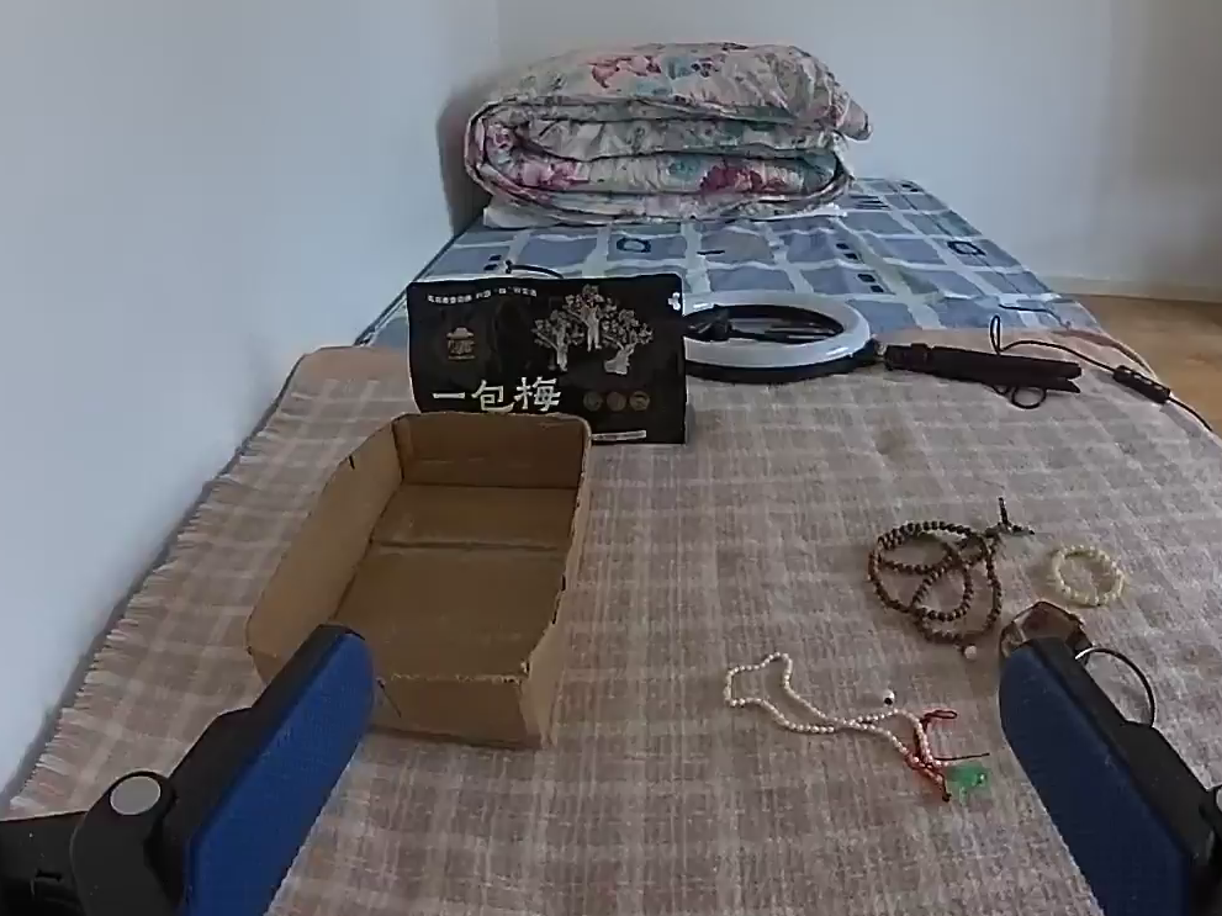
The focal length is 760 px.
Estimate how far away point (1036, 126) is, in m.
1.75
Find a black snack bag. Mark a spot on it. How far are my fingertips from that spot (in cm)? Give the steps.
Where the fingertips would meet: at (676, 616), depth ≈ 13.1 cm
Black snack bag: at (576, 347), depth ≈ 62.3 cm
Ahead = object depth - fingertip depth = 62.3 - 13.1 = 49.2 cm
Right of the fingertips ≈ -8.4 cm
Down from the fingertips ≈ -9.4 cm
Total distance = sqrt(ahead^2 + right^2 + down^2) = sqrt(49.2^2 + (-8.4)^2 + (-9.4)^2) = 50.8 cm
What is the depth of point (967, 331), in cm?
86.8
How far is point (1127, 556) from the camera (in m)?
0.49
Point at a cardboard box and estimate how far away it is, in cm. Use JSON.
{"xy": [439, 540], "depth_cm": 52.1}
